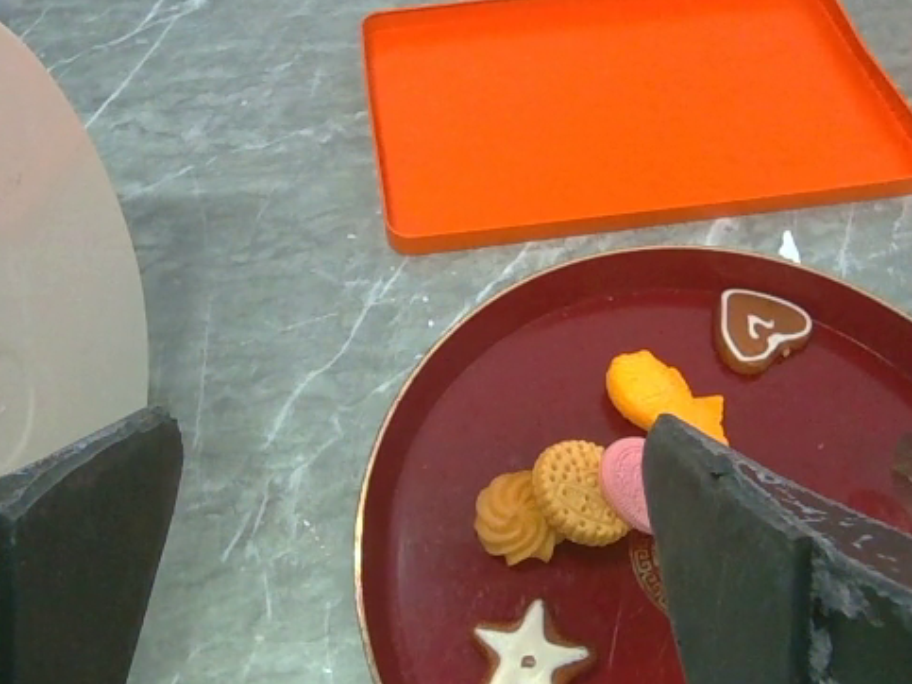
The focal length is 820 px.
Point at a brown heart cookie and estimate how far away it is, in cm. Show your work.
Position in the image: (763, 329)
Edge pixels: (719, 329), (809, 339)
Span in pixels = sqrt((809 - 719)^2 + (339 - 329)^2) = 91 px
Physical span: about 4.4 cm
Depth = focal length * physical span / span in pixels = 820 * 4.4 / 91 = 39.6 cm
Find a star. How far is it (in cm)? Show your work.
Position in the image: (535, 660)
Edge pixels: (479, 647), (578, 672)
Span in pixels = sqrt((578 - 479)^2 + (672 - 647)^2) = 102 px
Physical span: about 3.9 cm
Depth = focal length * physical span / span in pixels = 820 * 3.9 / 102 = 31.4 cm
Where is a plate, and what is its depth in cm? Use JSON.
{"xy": [501, 395], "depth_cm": 39.6}
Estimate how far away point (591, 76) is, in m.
0.526
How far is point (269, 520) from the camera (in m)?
0.368
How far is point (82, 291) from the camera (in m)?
0.305
